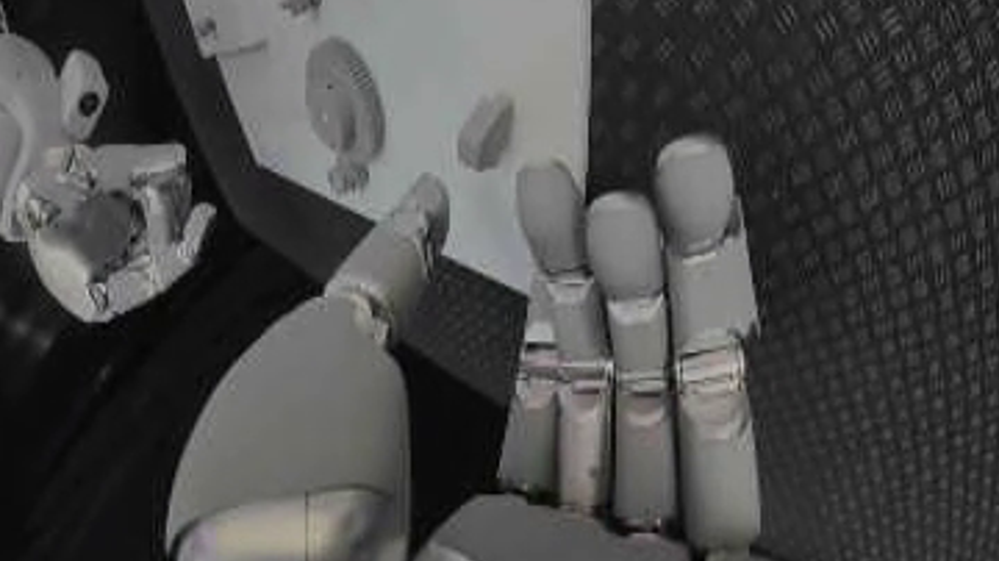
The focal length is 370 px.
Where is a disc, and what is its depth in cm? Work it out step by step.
Position in the image: (342, 109)
Edges: (322, 40), (368, 180)
Size in the image = √((368 − 322)² + (180 − 40)²) = 147 px
Actual size ≈ 7.4 cm
Depth = focal length × actual size / size in the image = 370 × 7.4 / 147 = 18.6 cm
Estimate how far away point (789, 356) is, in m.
0.12
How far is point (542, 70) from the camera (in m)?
0.13
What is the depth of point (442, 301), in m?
0.26
